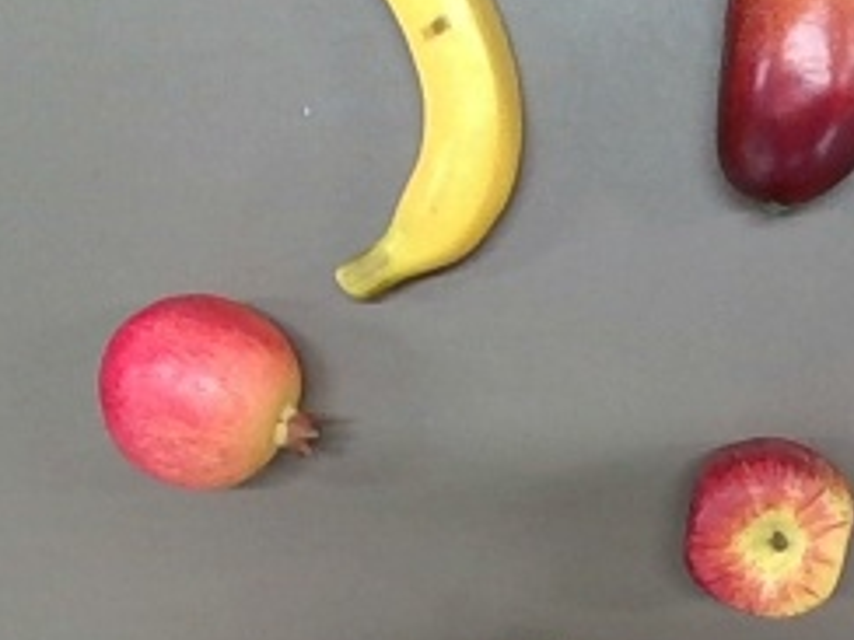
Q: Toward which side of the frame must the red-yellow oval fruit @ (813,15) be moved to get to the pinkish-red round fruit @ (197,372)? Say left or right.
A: left
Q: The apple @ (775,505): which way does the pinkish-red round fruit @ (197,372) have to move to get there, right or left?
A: right
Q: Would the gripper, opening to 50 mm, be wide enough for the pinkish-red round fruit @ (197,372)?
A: No.
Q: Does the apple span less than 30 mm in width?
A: No.
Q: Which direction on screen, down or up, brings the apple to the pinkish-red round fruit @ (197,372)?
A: up
